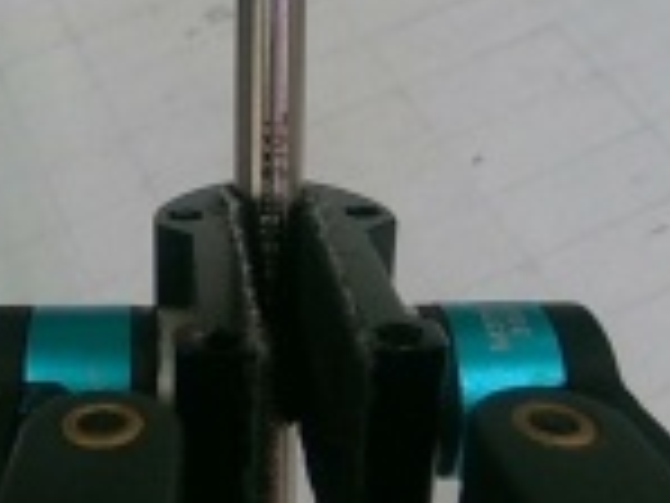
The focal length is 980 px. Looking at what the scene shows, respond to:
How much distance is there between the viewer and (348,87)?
26.3cm

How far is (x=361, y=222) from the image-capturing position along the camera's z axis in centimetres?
9.8

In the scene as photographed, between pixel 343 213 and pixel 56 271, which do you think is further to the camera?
pixel 56 271

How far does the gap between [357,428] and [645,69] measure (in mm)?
213

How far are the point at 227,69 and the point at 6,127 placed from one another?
0.062 m

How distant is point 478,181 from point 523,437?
0.593ft

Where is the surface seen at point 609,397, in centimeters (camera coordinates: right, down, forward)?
(2.1, 1.2, 8.3)

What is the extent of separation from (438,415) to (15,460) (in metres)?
0.033

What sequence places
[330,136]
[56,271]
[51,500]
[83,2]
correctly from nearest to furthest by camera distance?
[51,500] < [56,271] < [330,136] < [83,2]

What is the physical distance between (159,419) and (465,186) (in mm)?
186

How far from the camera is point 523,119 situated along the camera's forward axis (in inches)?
10.20

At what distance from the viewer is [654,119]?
10.25 inches

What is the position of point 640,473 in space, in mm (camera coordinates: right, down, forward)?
(19, 14, 68)

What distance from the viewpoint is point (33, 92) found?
0.847 feet

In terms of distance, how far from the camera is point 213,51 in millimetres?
268

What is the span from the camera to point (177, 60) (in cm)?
26.6

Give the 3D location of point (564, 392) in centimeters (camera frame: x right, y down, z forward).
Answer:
(1.7, 1.0, 7.7)

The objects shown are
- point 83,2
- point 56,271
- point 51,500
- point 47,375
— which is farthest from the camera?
point 83,2

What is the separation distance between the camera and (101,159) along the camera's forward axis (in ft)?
0.813

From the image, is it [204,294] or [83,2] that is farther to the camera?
[83,2]

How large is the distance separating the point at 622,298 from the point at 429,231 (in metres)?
0.045

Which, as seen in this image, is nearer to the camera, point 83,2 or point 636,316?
point 636,316

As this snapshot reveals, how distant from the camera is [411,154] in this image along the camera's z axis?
0.252 m
